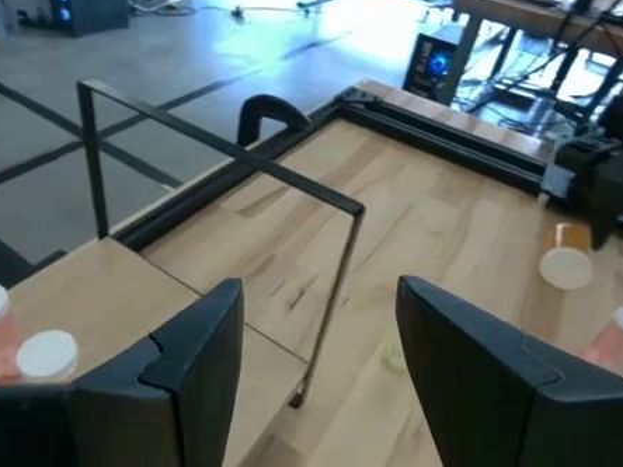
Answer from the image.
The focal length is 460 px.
**Question:** If you number the objects in this photo along a horizontal line so that the white cap seen at <47, 352> gets a smaller number than the pink bottle seen at <612, 349>, do you start counting from the right or left?
A. left B. right
**Answer:** A

**Question:** Pushing the white cap seen at <47, 352> away from the pink bottle seen at <612, 349>: right or left, camera view?
A. left B. right
**Answer:** A

